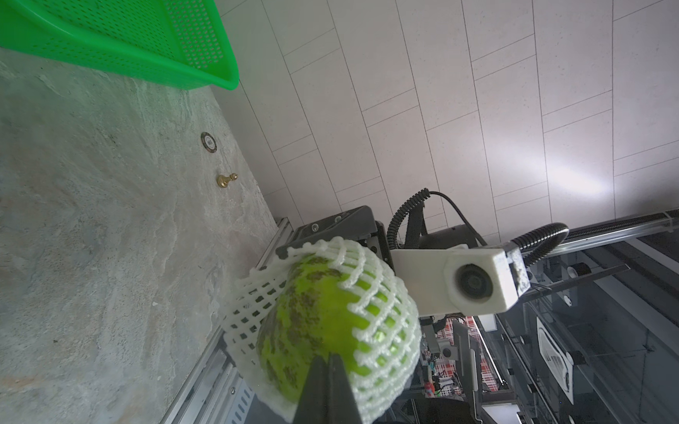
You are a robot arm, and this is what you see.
What is the distance between the camera and point (346, 200)? (in cm) Answer in a sentence.
Answer: Its depth is about 71.6 centimeters.
Tell me the distance from the viewpoint to point (217, 344). (in cm) Tell me briefly.
Answer: Somewhere near 38.9 centimeters.
What is the depth value of point (462, 38)? (in cm) Tell me briefly.
Answer: Estimated at 54.4 centimeters.
camera distance: point (251, 351) less than point (466, 169)?
Answer: yes
Depth of point (293, 89) from the viewer? (in cm) Tell me briefly.
Answer: Somewhere near 61.4 centimeters.
What is the Euclidean distance between point (293, 89) and point (251, 351)? (in cm) Tell me briefly.
Answer: Somewhere around 60.1 centimeters.
Work out how far point (466, 169) is from point (346, 200). (in cm) Tell me briefly.
Answer: Estimated: 30.6 centimeters.
